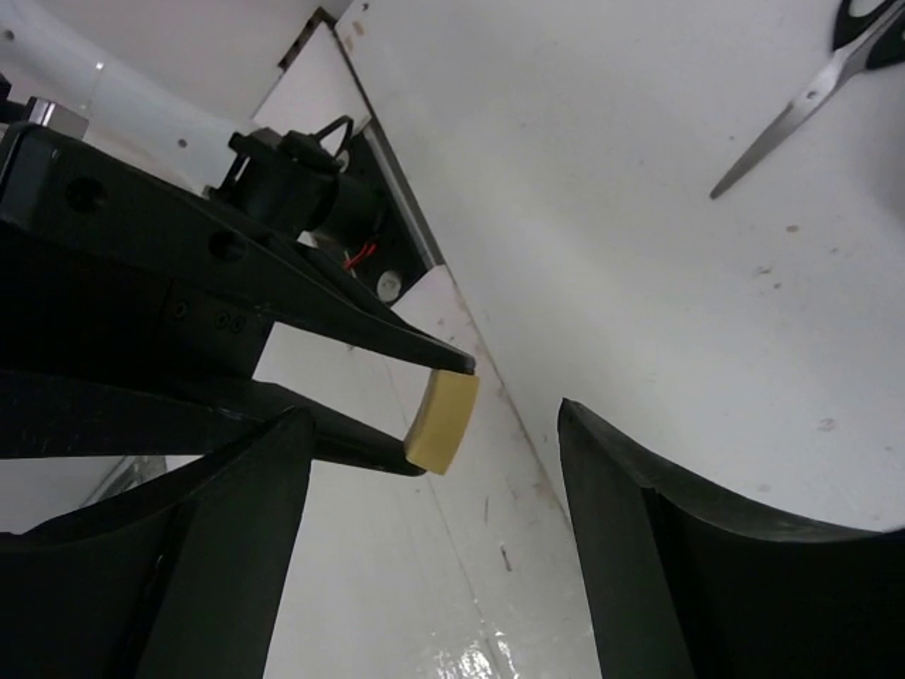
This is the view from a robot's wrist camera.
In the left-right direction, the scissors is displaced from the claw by 22.7 cm to the right.
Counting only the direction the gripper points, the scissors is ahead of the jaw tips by 23.0 cm.
